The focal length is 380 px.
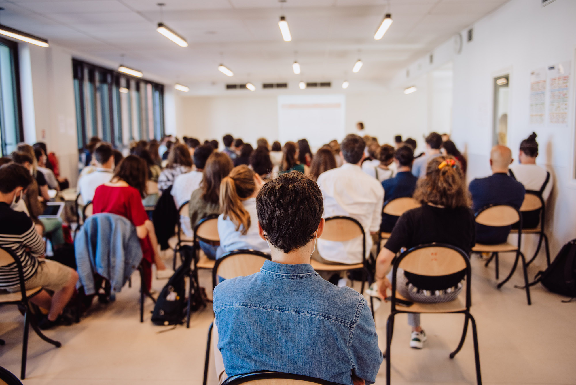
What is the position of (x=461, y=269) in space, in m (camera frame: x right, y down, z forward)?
(0.91, 0.40, 2.00)

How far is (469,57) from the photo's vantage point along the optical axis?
6.36m

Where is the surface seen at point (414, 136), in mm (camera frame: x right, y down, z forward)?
(4765, -2113, 14445)

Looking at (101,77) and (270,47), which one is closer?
(270,47)

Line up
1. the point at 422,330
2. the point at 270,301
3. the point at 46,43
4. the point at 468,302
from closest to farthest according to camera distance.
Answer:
the point at 270,301 → the point at 468,302 → the point at 422,330 → the point at 46,43

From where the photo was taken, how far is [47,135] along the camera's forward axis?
24.1 feet

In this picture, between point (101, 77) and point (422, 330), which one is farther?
point (101, 77)

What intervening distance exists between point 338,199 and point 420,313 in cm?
96

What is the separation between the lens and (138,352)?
250cm

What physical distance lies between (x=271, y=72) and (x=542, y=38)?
8.40 metres

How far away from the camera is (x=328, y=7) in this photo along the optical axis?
206 inches

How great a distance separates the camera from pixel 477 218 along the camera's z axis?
292 centimetres

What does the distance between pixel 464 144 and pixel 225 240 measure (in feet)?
18.1

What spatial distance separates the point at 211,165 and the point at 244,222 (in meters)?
0.85

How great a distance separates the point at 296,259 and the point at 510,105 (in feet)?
16.1

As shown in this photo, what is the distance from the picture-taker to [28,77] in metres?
6.85

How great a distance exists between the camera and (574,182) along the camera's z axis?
353 cm

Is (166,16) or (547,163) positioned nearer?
(547,163)

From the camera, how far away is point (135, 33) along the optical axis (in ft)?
21.8

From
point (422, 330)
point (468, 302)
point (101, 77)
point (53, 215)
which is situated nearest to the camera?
point (468, 302)

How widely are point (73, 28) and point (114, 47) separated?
1.58m

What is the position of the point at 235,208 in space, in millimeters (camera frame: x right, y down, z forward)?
(-319, 95, 2303)

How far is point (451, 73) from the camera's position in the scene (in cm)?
1175
